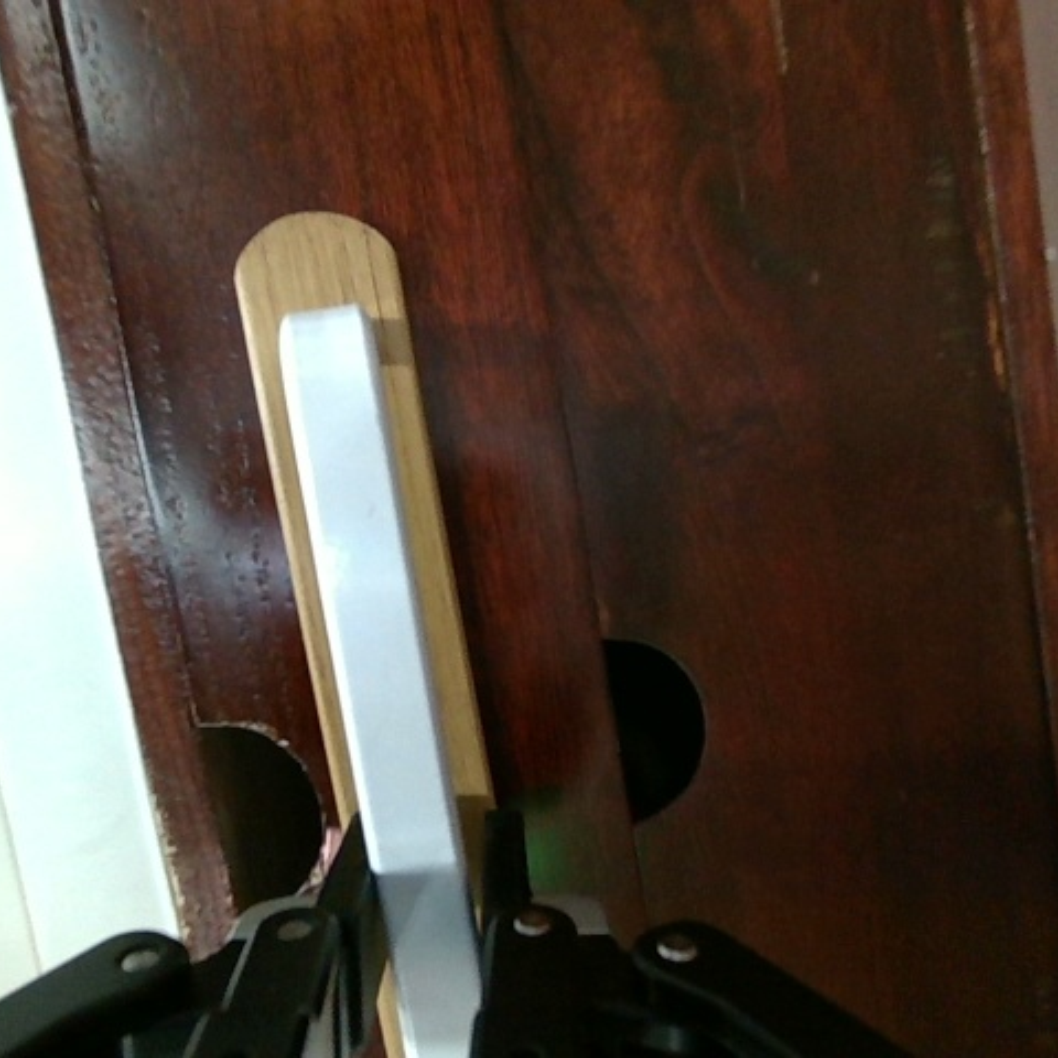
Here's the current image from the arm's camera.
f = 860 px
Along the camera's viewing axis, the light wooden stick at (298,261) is 0.16 m out.
